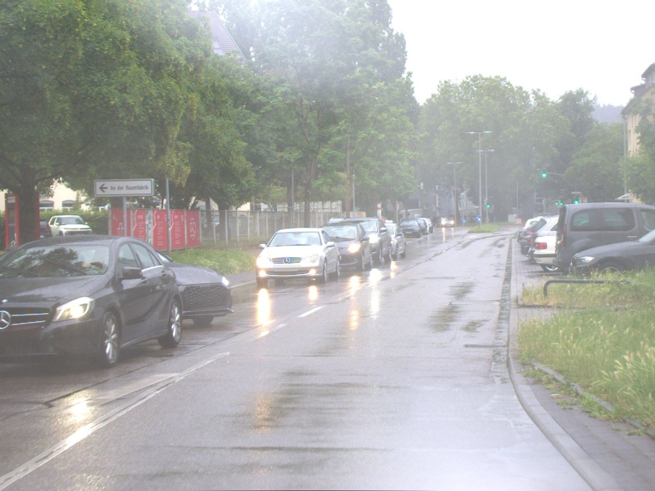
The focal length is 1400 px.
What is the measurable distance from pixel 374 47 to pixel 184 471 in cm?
4600

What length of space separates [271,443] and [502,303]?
1727 cm

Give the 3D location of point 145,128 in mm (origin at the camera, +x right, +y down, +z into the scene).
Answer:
(-4742, -3024, 36362)

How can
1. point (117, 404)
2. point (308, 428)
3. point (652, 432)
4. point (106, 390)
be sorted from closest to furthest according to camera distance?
1. point (652, 432)
2. point (308, 428)
3. point (117, 404)
4. point (106, 390)

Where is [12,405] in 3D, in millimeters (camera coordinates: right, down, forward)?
(-3196, 1611, 14190)

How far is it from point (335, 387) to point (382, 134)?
181 feet

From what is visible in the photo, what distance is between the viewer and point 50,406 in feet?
39.9

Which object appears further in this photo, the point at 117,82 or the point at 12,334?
the point at 117,82

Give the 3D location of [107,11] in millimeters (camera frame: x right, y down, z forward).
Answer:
(-5677, -5987, 36022)

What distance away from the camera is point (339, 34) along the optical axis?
54.1 m

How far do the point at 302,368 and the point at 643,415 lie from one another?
5.21m

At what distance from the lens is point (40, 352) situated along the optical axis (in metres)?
14.3

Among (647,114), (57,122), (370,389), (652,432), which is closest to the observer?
(652,432)

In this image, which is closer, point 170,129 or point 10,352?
point 10,352

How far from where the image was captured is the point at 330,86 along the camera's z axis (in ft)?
177

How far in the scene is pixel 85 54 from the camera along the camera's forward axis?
105ft

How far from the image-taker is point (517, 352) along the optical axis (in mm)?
15688

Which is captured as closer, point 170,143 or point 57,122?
point 57,122

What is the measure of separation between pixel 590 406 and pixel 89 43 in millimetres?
22865

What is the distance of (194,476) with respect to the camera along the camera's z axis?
340 inches

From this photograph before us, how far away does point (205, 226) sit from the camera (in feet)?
180

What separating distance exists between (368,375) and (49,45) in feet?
71.7

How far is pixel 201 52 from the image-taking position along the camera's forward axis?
44.0m
